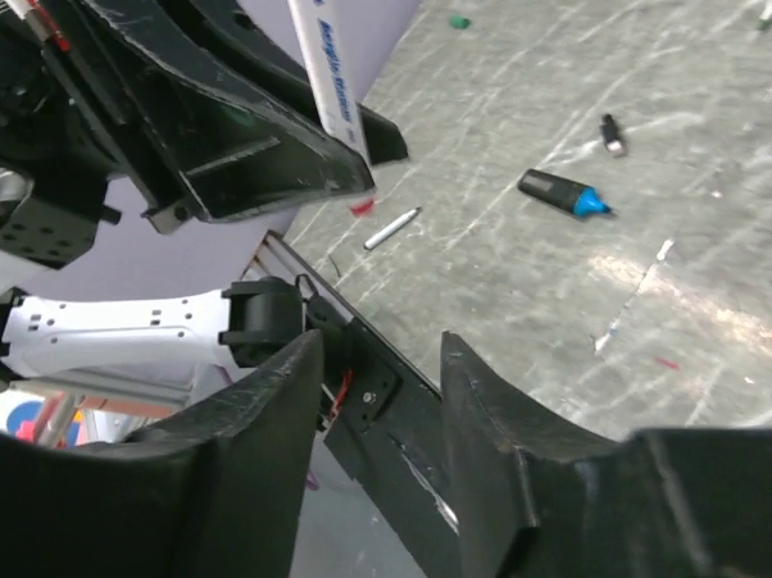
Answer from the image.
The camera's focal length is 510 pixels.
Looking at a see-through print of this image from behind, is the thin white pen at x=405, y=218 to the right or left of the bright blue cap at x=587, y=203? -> right
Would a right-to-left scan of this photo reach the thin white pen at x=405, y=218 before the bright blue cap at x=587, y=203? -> no
